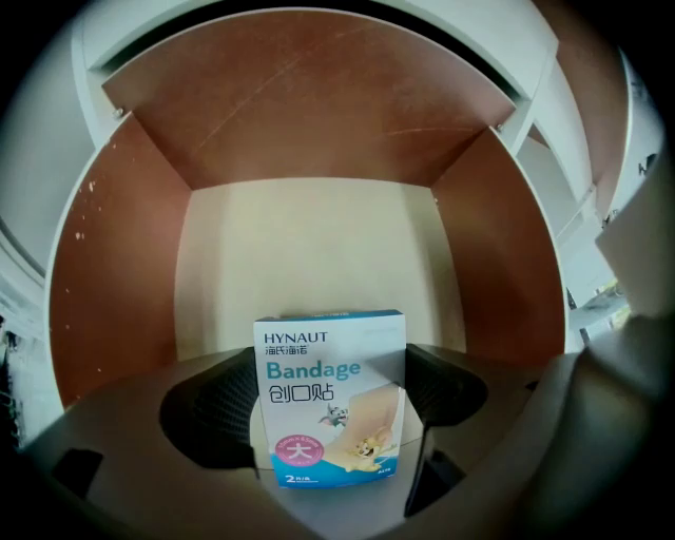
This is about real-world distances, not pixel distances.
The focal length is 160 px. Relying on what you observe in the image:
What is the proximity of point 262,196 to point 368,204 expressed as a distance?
0.099 metres

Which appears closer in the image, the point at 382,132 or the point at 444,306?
the point at 382,132

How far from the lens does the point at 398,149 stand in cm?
11.5

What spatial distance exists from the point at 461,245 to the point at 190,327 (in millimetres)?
254

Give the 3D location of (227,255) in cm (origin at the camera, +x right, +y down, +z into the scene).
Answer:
(-8.7, -1.3, 11.5)

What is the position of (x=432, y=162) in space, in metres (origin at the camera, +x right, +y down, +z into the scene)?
(0.098, -0.110, 0.127)

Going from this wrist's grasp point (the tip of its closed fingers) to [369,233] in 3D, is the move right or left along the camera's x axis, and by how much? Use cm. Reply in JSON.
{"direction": "right", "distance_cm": 2.2}

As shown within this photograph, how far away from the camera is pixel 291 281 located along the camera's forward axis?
11.8cm

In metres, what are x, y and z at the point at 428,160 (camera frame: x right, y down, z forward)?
(0.092, -0.110, 0.125)

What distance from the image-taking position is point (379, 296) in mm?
126

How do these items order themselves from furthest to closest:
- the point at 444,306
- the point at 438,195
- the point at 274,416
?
the point at 438,195, the point at 444,306, the point at 274,416

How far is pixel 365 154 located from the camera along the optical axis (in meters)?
0.121

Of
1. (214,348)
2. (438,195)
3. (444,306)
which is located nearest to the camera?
(214,348)

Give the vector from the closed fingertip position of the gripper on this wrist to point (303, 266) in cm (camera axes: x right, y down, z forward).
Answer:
(-3.3, -5.8, 1.2)

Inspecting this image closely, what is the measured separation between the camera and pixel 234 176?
4.80 inches

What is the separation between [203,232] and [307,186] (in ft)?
0.341

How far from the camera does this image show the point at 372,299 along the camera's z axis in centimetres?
12.4

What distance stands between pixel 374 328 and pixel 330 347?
0.030 meters

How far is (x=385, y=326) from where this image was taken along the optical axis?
9.6 cm

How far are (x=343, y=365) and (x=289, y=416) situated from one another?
52 mm

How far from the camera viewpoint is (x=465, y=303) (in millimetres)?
132

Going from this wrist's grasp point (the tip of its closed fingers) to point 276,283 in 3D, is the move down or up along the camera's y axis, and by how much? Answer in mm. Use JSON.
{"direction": "up", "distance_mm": 45}

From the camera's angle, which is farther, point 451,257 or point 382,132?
point 451,257

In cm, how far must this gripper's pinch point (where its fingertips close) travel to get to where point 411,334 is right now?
5.8

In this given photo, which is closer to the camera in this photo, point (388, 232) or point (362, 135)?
point (362, 135)

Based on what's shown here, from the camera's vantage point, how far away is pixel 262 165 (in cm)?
11.8

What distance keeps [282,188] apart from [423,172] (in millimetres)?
145
